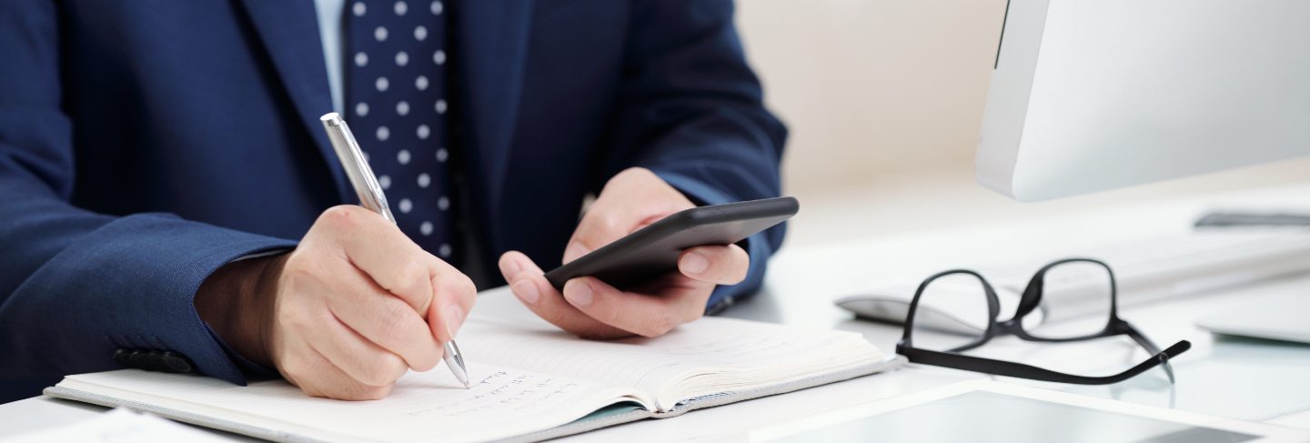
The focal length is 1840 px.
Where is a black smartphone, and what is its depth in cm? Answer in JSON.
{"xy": [672, 241], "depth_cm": 86.2}
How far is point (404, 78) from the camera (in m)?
1.22
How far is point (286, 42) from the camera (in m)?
1.14
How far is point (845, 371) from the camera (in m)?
0.89
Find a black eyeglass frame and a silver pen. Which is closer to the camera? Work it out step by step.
Black eyeglass frame: pixel (1024, 335), depth ≈ 97.9 cm
Silver pen: pixel (377, 205), depth ≈ 84.1 cm
Compare the depths: 84.1 < 97.9
Answer: silver pen
